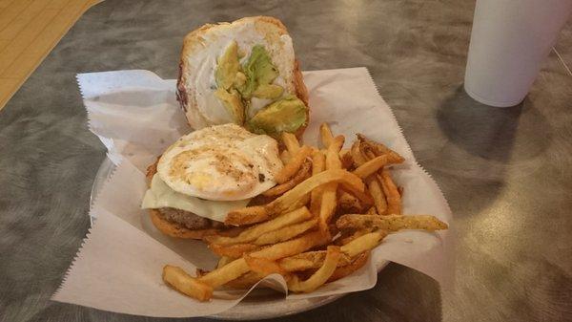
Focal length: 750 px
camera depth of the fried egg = 0.594 meters.
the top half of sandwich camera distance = 0.690 meters.
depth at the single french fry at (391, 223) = 0.541 meters.
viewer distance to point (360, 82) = 0.712 meters.
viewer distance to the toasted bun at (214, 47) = 0.686 meters.
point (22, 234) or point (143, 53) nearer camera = Point (22, 234).
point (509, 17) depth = 0.690 meters.
